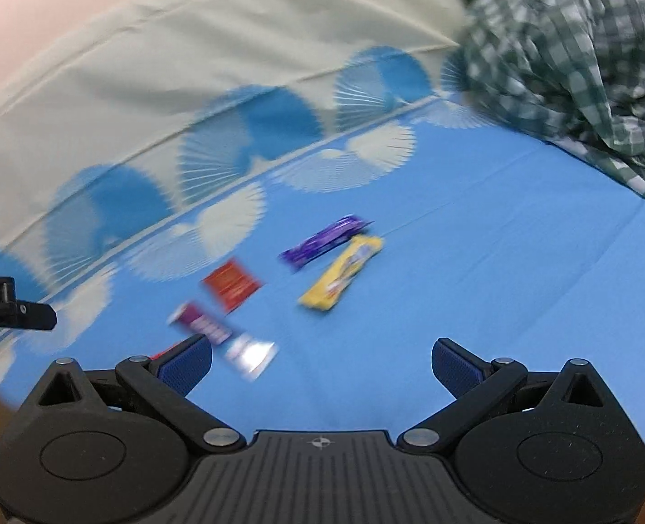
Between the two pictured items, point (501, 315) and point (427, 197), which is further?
point (427, 197)

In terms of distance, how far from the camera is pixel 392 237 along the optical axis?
41.6 centimetres

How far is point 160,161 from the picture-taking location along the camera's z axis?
1.669 feet

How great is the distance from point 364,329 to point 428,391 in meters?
0.094

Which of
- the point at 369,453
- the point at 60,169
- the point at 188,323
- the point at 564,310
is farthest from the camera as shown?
the point at 60,169

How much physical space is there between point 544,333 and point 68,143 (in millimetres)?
709

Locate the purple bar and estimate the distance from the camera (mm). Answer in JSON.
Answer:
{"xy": [325, 242], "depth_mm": 430}

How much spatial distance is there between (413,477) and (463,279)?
0.325 m

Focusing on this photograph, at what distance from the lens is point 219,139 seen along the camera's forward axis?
1.749ft

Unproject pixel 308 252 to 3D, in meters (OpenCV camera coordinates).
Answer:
(-0.017, -0.012, 0.428)

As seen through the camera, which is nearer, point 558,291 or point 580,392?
point 580,392

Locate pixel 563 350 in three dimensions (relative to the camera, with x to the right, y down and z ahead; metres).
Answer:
(0.221, 0.081, 0.246)

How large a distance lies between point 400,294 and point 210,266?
27.4 centimetres

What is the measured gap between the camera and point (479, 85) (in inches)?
22.03

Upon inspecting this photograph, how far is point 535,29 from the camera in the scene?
0.383 m

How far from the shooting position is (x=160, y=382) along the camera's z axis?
7.5 cm

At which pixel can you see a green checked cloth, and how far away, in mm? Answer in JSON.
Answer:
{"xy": [575, 55], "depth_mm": 331}

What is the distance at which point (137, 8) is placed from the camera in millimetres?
388

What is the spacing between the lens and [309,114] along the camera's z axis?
0.562 metres
